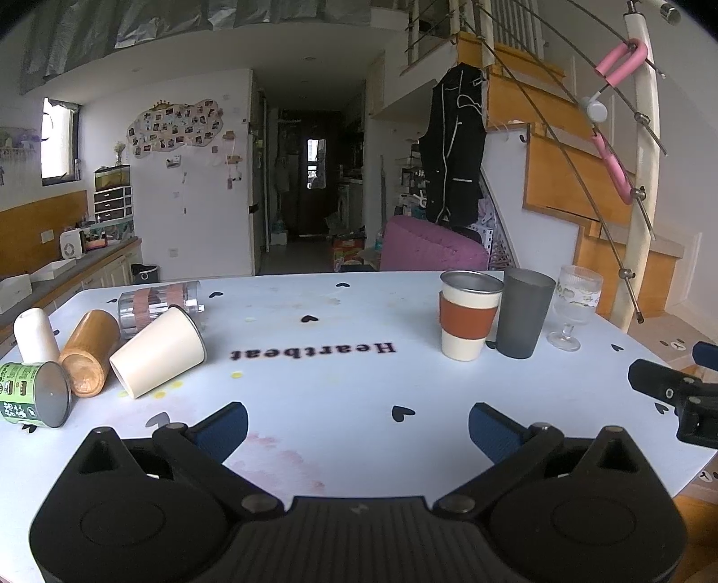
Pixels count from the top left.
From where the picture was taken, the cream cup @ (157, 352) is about 32.6 centimeters away.
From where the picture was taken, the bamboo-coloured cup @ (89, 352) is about 29.5 centimeters away.
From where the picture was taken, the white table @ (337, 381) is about 38.3 centimeters away.
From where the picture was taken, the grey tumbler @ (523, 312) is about 40.4 centimeters away.
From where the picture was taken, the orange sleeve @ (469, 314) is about 39.1 centimeters away.
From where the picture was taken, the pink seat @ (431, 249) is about 115.8 centimeters away.
